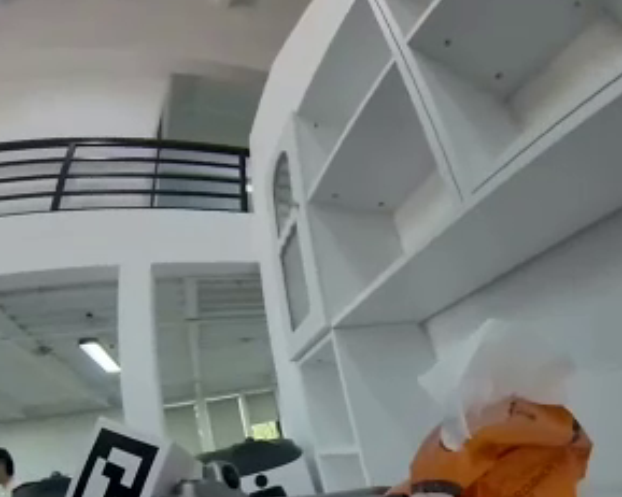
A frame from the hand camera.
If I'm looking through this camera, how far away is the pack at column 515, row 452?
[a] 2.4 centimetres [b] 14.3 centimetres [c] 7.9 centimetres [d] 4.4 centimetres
c
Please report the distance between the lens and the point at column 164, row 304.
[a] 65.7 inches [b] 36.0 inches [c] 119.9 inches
c
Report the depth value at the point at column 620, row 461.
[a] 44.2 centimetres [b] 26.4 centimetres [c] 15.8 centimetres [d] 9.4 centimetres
b
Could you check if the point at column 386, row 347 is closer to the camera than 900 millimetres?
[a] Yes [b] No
a
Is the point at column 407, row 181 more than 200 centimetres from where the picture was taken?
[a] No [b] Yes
a
